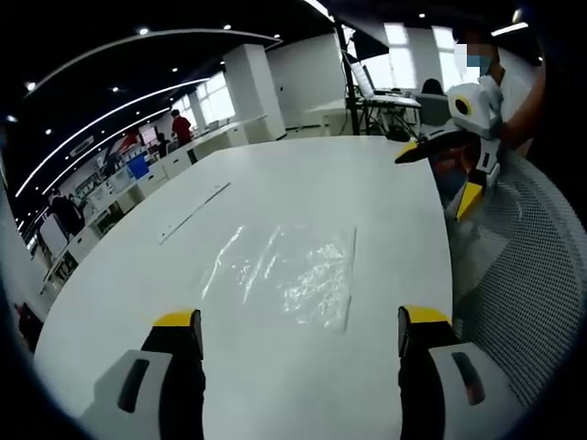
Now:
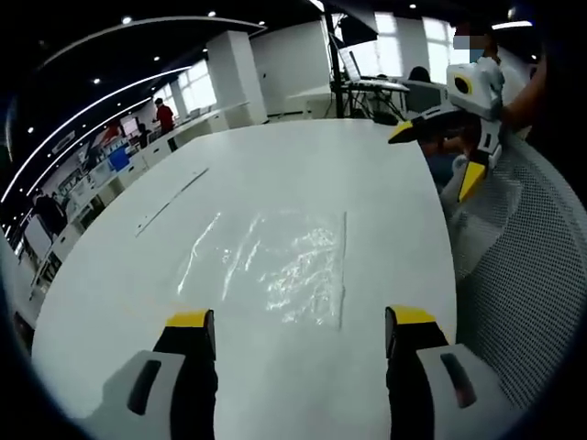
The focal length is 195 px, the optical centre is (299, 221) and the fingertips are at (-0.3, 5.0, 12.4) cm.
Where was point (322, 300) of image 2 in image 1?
[331, 306]
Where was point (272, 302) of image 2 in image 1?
[287, 307]
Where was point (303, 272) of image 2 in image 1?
[315, 281]
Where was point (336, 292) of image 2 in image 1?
[343, 299]
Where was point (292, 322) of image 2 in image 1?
[303, 325]
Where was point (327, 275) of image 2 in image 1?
[337, 284]
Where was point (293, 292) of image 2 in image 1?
[306, 299]
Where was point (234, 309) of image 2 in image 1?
[252, 312]
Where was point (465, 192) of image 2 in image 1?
[463, 210]
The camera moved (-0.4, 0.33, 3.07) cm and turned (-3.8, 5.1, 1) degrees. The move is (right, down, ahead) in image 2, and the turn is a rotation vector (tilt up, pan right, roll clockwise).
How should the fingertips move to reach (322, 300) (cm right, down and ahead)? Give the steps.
In image 1: (331, 306)
Lens distortion: too large to triangulate
Estimated depth ≈ 18.4 cm
Right of the camera ≈ 2.3 cm
Down from the camera ≈ 8.0 cm
Offset = (right, down, depth) - fingertips = (2.3, 8.0, 18.4) - (-0.3, 5.0, 12.4) = (2.6, 3.0, 6.0) cm
If I closed now, would that point be between the fingertips? no
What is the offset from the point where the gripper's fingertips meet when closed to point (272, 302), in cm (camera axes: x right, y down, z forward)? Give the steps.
In image 1: (287, 307)
Lens distortion: small
Corrected for the turn = (287, 307) rotated by (3.8, -5.1, -1) degrees = (271, 293)
Disparity in y = 293 - 302 = -9 px, too small to triangulate
Estimated depth ≈ 19.1 cm
Right of the camera ≈ -2.8 cm
Down from the camera ≈ 8.6 cm
Offset = (right, down, depth) - fingertips = (-2.8, 8.6, 19.1) - (-0.3, 5.0, 12.4) = (-2.5, 3.6, 6.7) cm
If I closed now, would that point be between the fingertips? no
